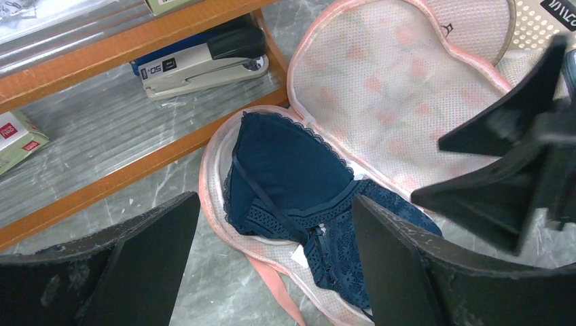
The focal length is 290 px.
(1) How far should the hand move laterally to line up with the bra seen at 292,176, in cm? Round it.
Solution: 1 cm right.
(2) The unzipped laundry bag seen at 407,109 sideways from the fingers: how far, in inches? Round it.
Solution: 6 in right.
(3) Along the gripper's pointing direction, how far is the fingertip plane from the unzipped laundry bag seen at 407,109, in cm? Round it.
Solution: 21 cm.
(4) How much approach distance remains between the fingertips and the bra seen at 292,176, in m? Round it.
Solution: 0.12 m.
